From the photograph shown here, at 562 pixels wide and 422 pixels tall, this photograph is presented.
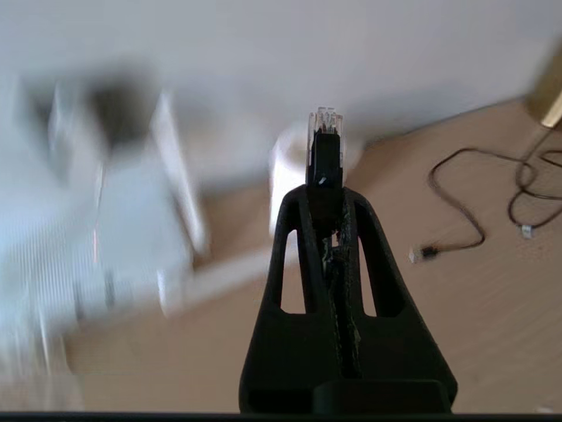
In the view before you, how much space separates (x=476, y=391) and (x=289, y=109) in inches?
14.17

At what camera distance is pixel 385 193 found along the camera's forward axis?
0.511m

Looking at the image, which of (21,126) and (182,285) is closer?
(21,126)

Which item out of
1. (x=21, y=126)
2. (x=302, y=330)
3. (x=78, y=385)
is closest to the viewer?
(x=302, y=330)

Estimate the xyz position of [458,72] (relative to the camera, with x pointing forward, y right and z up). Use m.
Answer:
(0.549, 0.260, 0.203)

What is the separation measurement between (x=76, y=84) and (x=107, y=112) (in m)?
0.036

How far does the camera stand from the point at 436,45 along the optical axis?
0.494m

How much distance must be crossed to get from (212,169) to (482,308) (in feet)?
1.144

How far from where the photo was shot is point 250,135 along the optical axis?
457 mm

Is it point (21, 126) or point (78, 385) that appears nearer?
point (21, 126)

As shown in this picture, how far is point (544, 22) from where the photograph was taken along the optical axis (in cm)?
55.8

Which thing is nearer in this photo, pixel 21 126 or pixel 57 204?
pixel 21 126

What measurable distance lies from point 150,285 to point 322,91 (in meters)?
0.298

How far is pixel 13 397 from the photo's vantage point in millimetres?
374

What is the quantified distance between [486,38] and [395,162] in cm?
21.6

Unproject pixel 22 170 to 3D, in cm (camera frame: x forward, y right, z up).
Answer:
(35.9, -24.1, 3.7)

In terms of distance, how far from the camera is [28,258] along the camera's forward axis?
42.1 centimetres

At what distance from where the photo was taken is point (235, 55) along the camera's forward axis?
0.380 metres

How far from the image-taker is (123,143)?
388 millimetres

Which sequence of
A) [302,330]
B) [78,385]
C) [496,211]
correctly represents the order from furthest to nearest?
1. [496,211]
2. [78,385]
3. [302,330]

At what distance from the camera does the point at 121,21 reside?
314 millimetres

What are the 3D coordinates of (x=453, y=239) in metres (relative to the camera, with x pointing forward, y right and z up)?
(0.462, 0.213, -0.035)

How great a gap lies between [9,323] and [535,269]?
0.578m
